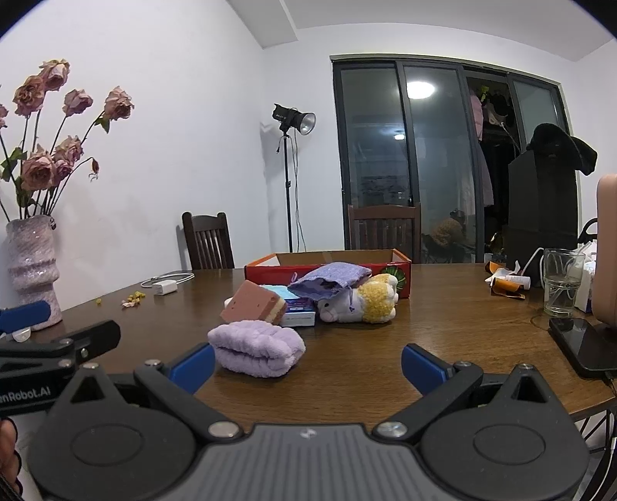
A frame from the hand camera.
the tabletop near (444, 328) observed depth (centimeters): 37
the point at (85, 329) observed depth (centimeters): 13
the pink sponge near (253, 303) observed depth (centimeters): 37
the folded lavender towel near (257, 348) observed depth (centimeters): 28
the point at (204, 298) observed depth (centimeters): 62
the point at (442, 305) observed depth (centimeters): 47
